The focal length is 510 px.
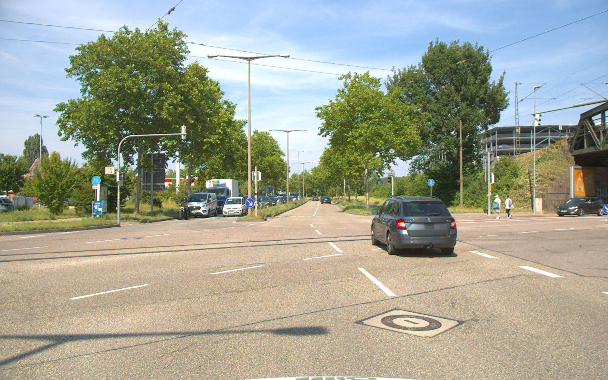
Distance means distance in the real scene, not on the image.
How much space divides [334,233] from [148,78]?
21.2 meters

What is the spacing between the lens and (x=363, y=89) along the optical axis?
48556 millimetres

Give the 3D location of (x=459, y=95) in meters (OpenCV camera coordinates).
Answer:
(15.38, -8.91, 52.37)

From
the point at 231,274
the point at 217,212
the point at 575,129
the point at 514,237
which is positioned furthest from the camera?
the point at 575,129

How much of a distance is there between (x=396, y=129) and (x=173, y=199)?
123ft

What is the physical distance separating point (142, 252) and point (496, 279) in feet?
29.9

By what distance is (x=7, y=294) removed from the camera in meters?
7.90

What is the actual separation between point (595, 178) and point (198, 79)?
124ft

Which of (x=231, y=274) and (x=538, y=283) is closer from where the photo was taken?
(x=538, y=283)

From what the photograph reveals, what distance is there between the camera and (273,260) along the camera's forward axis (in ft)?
39.4

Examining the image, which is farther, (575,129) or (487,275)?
(575,129)

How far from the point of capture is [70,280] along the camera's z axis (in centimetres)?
915

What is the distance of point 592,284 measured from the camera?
8.71 m

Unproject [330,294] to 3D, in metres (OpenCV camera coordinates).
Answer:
(0.32, 1.56, 7.82)

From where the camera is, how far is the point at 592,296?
304 inches

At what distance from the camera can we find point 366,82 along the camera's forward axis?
47.9 m

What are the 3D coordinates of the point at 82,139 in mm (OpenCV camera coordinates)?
(-16352, -3270, 36860)

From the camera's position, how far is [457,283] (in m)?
8.80

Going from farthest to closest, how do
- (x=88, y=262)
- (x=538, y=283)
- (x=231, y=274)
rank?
(x=88, y=262) > (x=231, y=274) > (x=538, y=283)

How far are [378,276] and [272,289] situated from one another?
2.37m

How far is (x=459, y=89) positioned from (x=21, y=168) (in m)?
58.3

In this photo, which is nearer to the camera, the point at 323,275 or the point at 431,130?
the point at 323,275

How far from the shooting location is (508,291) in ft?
26.5
